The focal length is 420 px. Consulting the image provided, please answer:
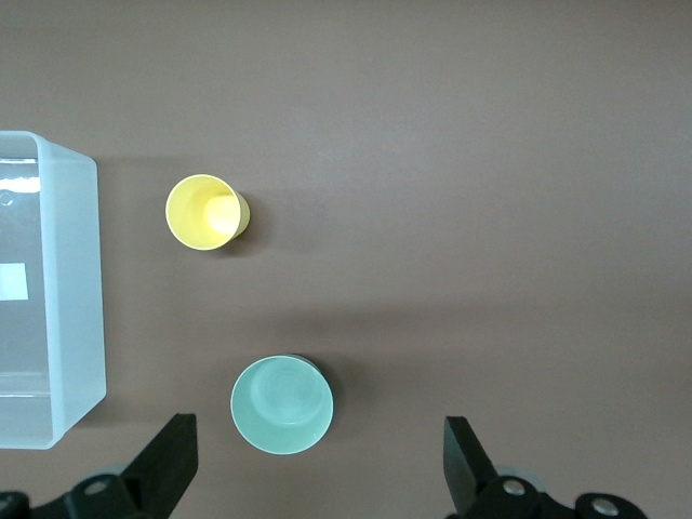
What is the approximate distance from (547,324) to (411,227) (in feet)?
0.686

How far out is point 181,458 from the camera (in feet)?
0.447

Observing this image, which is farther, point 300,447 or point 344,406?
point 344,406

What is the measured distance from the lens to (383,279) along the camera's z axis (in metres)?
0.514

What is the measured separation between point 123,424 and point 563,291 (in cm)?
58.3

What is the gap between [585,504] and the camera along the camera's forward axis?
0.096 metres

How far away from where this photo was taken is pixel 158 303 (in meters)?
0.521

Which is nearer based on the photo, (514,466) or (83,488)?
(83,488)

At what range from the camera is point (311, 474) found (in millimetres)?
543

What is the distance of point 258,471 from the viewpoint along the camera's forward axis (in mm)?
543

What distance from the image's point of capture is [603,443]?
53.3 centimetres

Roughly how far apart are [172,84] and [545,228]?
0.478 meters

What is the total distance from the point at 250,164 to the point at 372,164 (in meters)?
0.146

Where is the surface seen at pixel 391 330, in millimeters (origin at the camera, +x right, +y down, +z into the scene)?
(53, 82, 521)

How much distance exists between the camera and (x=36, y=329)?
0.522 metres

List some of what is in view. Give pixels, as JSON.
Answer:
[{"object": "clear plastic bin", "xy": [75, 325]}]

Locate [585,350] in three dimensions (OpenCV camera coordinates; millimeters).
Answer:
(295, 108, 521)
